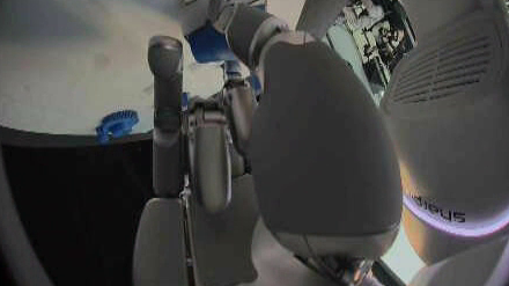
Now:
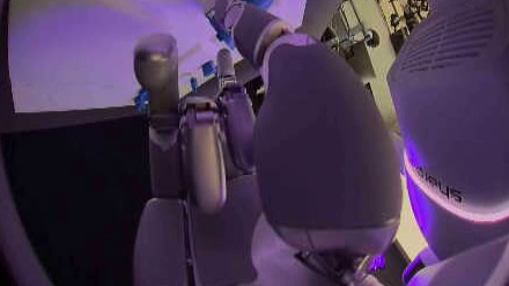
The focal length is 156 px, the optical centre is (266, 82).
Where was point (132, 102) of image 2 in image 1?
[94, 132]
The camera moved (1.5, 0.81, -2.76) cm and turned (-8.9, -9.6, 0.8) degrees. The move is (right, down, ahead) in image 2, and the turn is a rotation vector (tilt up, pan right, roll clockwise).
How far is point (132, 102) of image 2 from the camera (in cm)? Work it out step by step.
Same point in image 1: (94, 132)
Lens distortion: too large to triangulate
Depth ≈ 24.1 cm
